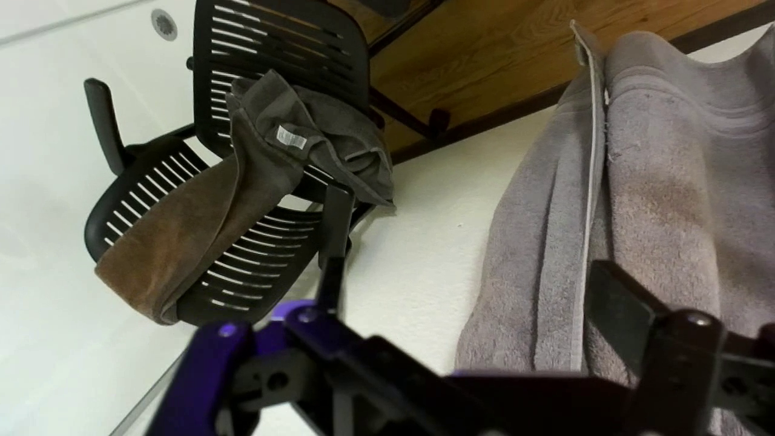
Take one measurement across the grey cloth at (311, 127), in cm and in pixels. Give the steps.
True size: about 42.8 cm
Edge pixels: (233, 82), (391, 174)
Size in the image = sqrt((391 - 233)^2 + (174 - 82)^2) = 183 px
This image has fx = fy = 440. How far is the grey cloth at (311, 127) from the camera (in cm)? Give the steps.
Depth = focal length * true size / size in the image = 440 * 42.8 / 183 = 102.9 cm
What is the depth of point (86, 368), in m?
1.085
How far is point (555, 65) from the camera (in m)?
1.239
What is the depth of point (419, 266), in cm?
86.2
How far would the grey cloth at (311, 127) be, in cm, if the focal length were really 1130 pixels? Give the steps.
Depth = focal length * true size / size in the image = 1130 * 42.8 / 183 = 264.3 cm
